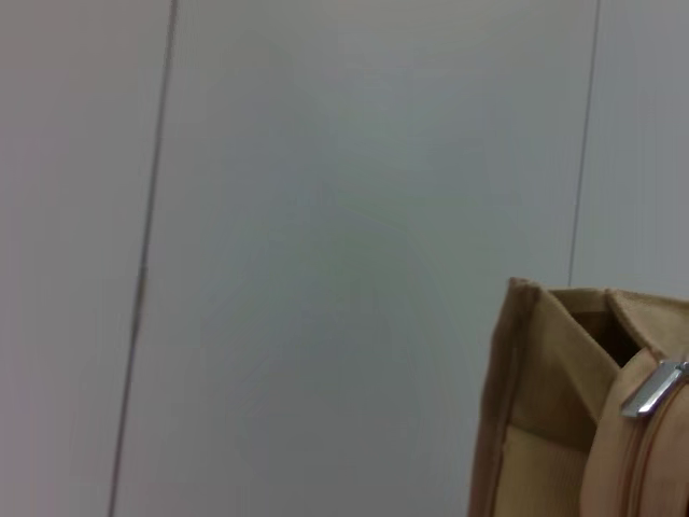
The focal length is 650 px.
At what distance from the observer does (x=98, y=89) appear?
41.6cm

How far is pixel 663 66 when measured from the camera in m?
0.682

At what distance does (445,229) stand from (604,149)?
0.689 ft

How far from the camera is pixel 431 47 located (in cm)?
52.6

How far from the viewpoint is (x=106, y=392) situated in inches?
16.94

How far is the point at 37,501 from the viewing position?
1.363 ft

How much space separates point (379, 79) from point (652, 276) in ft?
1.256

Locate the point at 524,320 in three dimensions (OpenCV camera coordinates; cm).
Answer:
(6.5, 2.0, 22.7)

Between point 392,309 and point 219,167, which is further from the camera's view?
point 392,309

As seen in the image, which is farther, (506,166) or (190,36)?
(506,166)

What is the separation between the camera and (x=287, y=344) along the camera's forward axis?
48.7 cm

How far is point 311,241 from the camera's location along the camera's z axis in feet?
1.602

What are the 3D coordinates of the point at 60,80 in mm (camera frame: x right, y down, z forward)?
(-170, -111, 406)

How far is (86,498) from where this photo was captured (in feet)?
1.412

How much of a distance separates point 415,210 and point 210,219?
6.66 inches

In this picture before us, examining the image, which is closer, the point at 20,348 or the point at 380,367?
the point at 20,348

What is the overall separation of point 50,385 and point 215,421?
11.3 centimetres

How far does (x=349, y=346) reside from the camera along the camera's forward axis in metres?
0.512

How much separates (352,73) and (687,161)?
42.7 centimetres

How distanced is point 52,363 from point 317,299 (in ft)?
0.608

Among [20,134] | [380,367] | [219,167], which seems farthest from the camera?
[380,367]

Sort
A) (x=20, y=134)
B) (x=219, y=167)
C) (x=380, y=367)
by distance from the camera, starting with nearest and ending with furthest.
1. (x=20, y=134)
2. (x=219, y=167)
3. (x=380, y=367)

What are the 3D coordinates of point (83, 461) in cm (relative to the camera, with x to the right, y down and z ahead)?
(-16.4, 12.9, 42.7)
